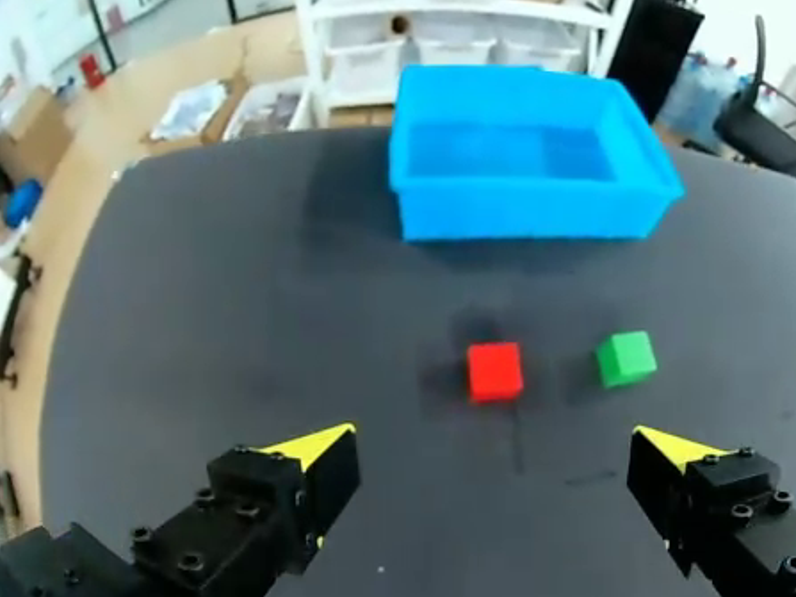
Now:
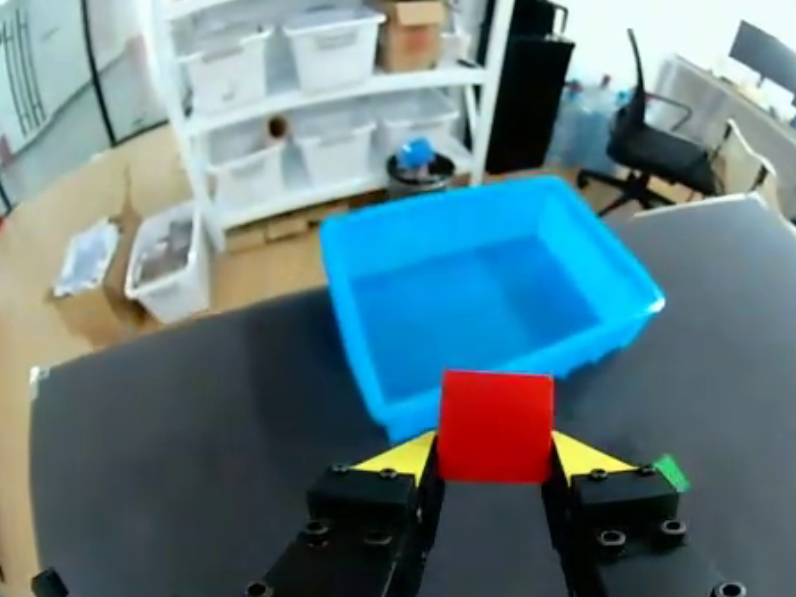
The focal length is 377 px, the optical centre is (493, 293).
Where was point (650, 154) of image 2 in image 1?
[755, 141]
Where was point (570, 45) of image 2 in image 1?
[699, 17]
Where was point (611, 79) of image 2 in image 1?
[736, 63]
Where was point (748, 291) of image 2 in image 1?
[790, 257]
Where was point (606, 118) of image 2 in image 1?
[722, 97]
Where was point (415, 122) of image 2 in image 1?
[535, 49]
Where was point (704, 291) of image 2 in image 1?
[743, 234]
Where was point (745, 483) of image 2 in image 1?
[722, 417]
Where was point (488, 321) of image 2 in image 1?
[526, 178]
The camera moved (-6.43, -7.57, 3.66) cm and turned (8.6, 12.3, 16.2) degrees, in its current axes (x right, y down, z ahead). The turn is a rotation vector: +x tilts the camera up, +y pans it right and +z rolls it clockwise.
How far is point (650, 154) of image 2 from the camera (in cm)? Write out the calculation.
In image 1: (755, 141)
Lens distortion: too large to triangulate
Estimated depth ≈ 125.2 cm
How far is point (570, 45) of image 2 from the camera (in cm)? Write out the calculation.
In image 1: (699, 17)
Lens distortion: too large to triangulate
Estimated depth ≈ 133.2 cm
